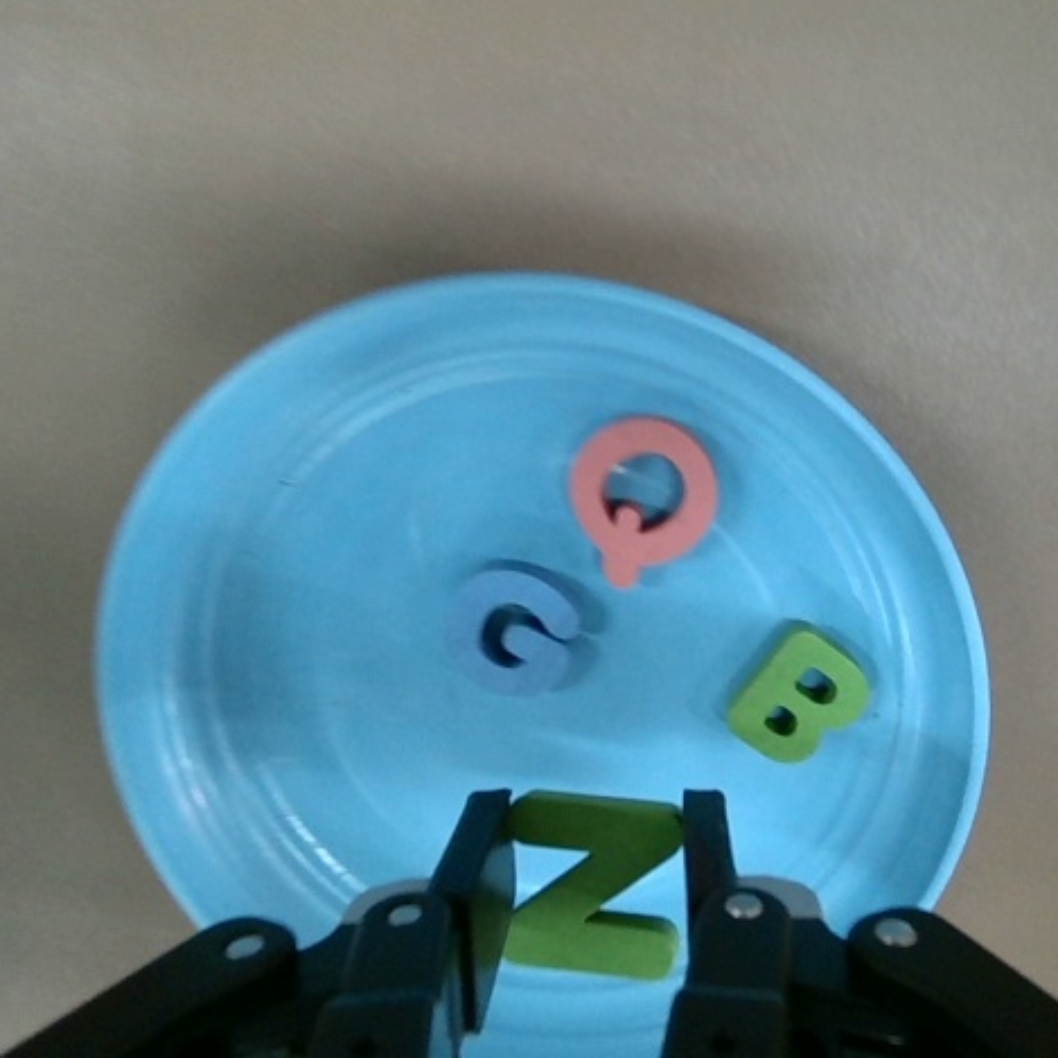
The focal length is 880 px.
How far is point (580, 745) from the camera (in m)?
0.213
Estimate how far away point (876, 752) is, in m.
0.202
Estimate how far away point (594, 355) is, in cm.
18.3
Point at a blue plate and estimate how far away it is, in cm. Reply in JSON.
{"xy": [298, 736], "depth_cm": 21.3}
